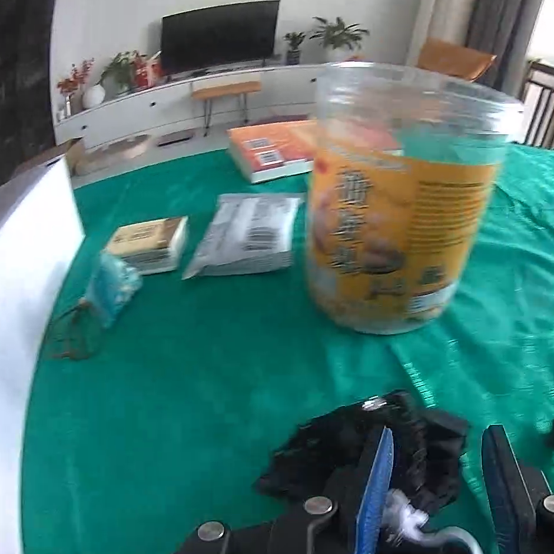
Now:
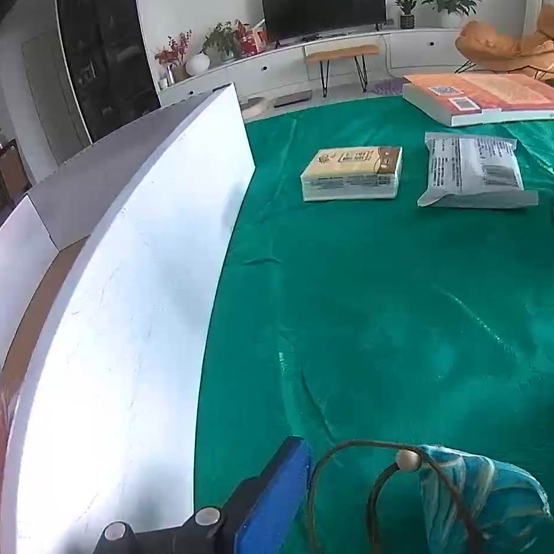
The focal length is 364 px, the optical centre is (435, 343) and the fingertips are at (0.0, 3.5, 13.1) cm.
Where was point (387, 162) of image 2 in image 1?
[166, 236]
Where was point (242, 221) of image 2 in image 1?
[61, 298]
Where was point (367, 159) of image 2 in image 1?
[151, 235]
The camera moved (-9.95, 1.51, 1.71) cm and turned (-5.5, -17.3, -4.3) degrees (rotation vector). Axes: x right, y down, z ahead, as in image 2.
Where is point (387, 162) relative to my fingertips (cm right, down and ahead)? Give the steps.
Match in image 1: (166, 236)
Lens distortion: too large to triangulate
Estimated depth ≈ 25.7 cm
Right of the camera ≈ -3.7 cm
Down from the camera ≈ -14.2 cm
Offset = (right, down, depth) − fingertips = (-3.7, -14.2, 25.7) − (0.0, 3.5, 13.1) = (-3.7, -17.7, 12.6) cm
Between the fingers? no
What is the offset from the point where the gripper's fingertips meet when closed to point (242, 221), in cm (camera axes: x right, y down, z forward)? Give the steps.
Match in image 1: (61, 298)
Lens distortion: too large to triangulate
Estimated depth ≈ 25.7 cm
Right of the camera ≈ -15.9 cm
Down from the camera ≈ -10.1 cm
Offset = (right, down, depth) − fingertips = (-15.9, -10.1, 25.7) − (0.0, 3.5, 13.1) = (-15.9, -13.6, 12.6) cm
Between the fingers? no
